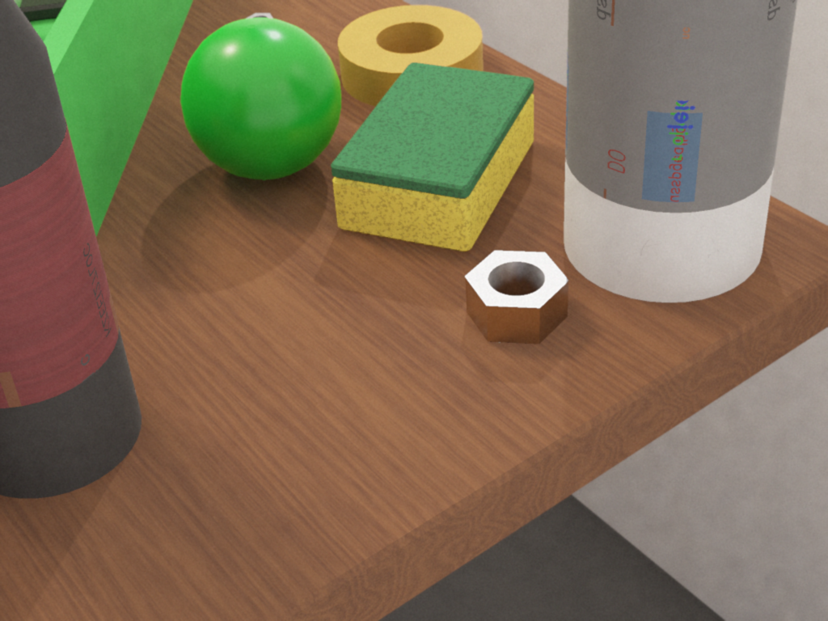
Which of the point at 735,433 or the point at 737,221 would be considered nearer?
the point at 737,221

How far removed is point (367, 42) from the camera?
0.61m

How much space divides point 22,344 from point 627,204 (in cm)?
21.0

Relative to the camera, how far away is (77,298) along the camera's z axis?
0.39 m

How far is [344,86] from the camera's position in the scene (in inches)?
24.15

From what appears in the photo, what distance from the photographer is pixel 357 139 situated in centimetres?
51.8

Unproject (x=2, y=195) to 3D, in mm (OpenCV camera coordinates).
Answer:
(-111, -31, 351)

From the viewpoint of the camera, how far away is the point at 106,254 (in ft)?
1.71

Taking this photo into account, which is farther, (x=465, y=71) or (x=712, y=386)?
(x=465, y=71)

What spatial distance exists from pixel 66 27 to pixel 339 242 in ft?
0.45

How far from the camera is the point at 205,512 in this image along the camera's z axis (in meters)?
0.41

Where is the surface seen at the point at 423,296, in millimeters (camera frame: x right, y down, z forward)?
(4, -5, 488)

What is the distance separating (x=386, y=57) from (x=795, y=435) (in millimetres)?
684

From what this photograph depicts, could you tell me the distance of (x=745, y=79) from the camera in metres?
0.42

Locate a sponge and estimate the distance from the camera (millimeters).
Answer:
(434, 155), 505 millimeters

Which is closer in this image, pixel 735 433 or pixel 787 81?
pixel 787 81

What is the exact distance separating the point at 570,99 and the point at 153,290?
6.87 inches

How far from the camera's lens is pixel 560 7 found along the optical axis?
1.15 m

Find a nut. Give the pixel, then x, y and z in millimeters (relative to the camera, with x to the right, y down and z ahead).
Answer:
(520, 311), at (37, 0, 455)
